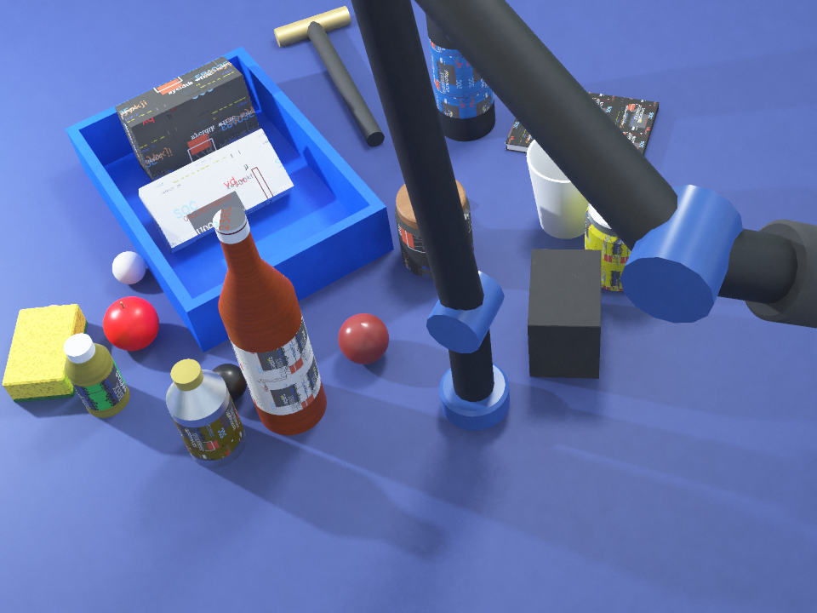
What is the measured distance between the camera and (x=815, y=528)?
1.085m

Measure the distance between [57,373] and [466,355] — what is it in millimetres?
473

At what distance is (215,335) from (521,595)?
0.464 meters

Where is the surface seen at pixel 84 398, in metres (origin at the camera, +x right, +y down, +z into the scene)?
(-0.354, 0.100, 1.233)

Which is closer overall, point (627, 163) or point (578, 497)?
point (627, 163)

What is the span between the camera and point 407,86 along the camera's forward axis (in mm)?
869

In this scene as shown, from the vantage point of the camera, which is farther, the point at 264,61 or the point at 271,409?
the point at 264,61

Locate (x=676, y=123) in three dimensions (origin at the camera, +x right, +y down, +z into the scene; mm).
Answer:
(345, -235, 1453)

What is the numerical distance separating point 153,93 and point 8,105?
1.010 feet

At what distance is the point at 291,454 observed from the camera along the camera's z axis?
1.203 meters

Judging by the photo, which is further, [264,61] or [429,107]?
[264,61]

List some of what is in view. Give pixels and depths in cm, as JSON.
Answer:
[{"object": "box", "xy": [214, 188], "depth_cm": 138.8}, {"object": "sponge", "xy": [42, 353], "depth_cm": 128.0}]

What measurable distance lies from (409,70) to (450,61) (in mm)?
532

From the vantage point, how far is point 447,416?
120.1 centimetres

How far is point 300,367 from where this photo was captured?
1.145 metres

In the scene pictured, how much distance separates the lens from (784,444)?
1145mm

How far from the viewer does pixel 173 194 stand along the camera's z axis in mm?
1376

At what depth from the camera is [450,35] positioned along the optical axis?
2.352 feet
